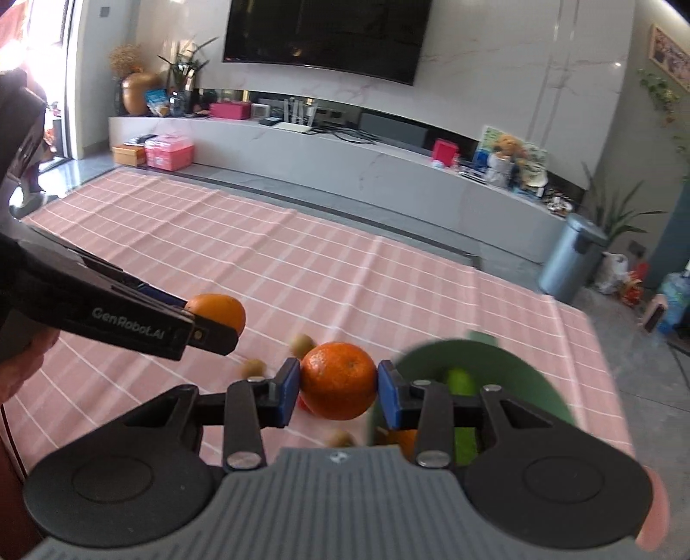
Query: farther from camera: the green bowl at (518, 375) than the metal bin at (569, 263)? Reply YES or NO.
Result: NO
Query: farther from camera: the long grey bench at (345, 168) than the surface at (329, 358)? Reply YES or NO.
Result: YES
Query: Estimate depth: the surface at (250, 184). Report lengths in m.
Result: 1.663
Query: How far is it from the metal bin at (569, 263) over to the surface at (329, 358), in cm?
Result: 148.1
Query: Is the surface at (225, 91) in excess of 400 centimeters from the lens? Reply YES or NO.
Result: NO
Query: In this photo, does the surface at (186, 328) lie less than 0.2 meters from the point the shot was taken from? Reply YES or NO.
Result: YES
